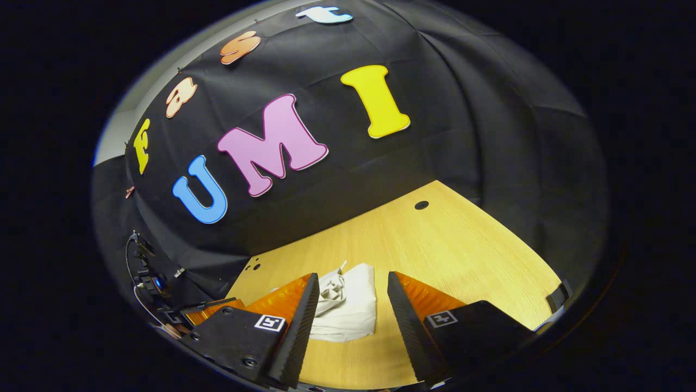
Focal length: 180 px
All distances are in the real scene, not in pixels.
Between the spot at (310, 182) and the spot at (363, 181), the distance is twenty-one centimetres.
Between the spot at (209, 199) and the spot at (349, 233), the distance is sixty-seven centimetres.
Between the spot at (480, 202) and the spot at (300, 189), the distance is eighty-one centimetres.
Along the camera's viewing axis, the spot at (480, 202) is sixty-five centimetres out.
